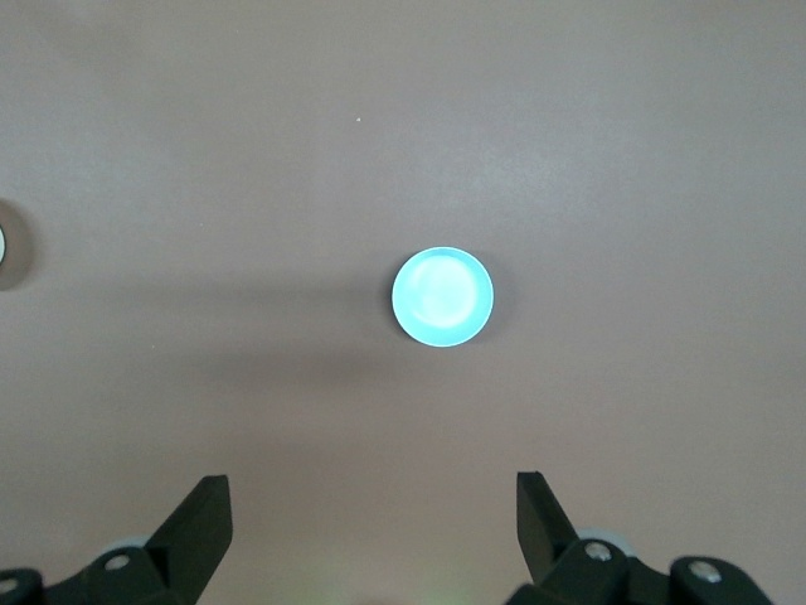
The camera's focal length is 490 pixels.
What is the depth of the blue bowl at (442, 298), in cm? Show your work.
Actual span ≈ 12.8 cm
Opposite edges: (391, 297), (494, 297)
Span in the image = 494 - 391 = 103 px
Depth = focal length * actual span / span in the image = 490 * 12.8 / 103 = 60.9 cm
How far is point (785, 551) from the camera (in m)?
0.669
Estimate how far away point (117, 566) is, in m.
0.102
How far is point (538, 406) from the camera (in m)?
0.646
